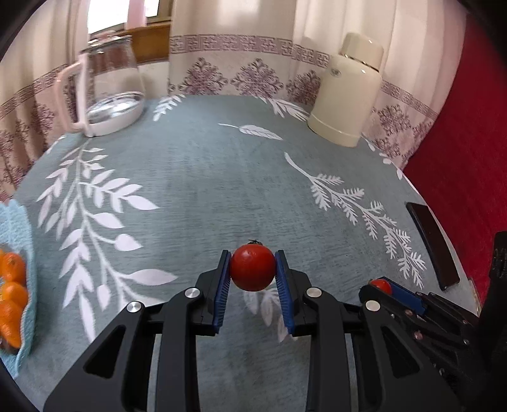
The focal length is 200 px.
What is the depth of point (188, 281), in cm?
14.4
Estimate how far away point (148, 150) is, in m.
0.247
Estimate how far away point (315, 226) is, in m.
0.202
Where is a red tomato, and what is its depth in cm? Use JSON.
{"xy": [252, 262], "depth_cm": 10.7}
